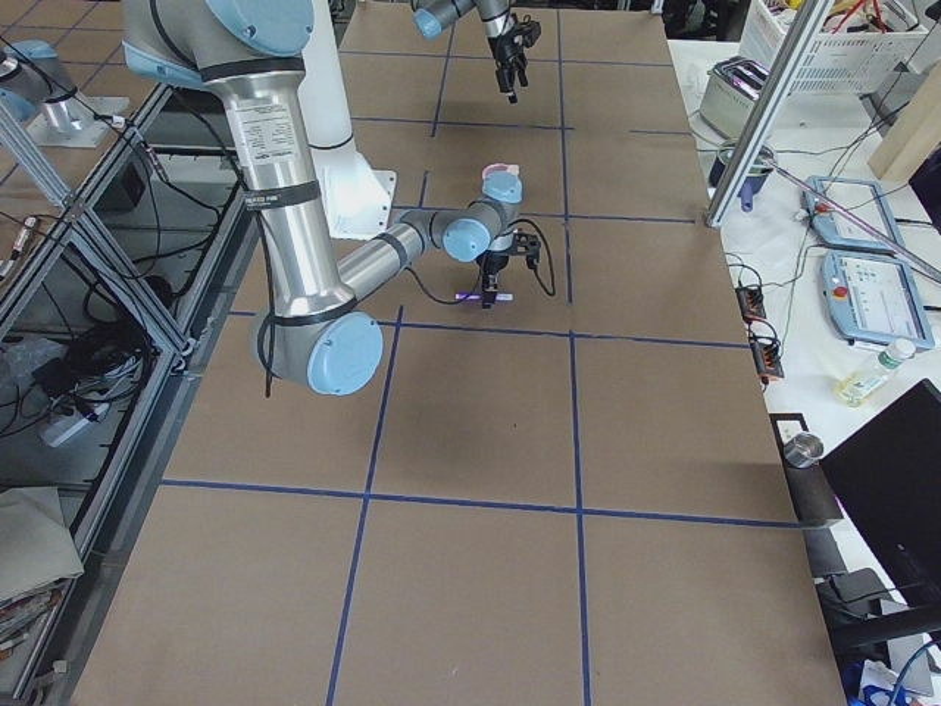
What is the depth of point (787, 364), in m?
1.312
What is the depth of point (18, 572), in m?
1.505
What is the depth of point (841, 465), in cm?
95.8
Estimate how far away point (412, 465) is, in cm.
105.8
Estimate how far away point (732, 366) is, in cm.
118.6
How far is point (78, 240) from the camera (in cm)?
158.8
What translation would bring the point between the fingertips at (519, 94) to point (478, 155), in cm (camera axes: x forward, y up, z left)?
10.0, -13.5, 11.4
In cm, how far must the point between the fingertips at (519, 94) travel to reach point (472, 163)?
22.7
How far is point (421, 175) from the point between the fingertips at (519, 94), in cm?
35.5
